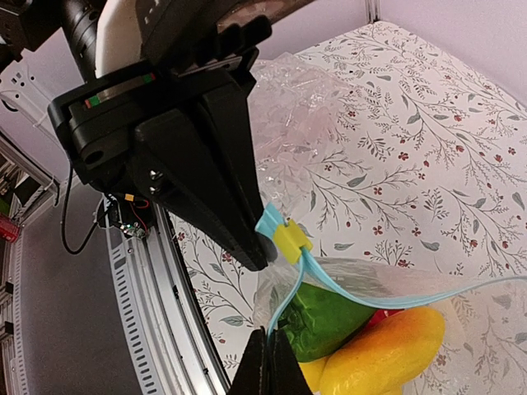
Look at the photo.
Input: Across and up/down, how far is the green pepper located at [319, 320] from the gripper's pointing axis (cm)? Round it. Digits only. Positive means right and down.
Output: +4, +6
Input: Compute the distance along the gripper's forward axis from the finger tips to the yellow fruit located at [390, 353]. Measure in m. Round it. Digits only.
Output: 0.04
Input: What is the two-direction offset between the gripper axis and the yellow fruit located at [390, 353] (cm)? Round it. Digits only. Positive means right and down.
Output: +9, +8
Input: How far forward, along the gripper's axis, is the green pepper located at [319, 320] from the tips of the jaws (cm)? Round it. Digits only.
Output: 6
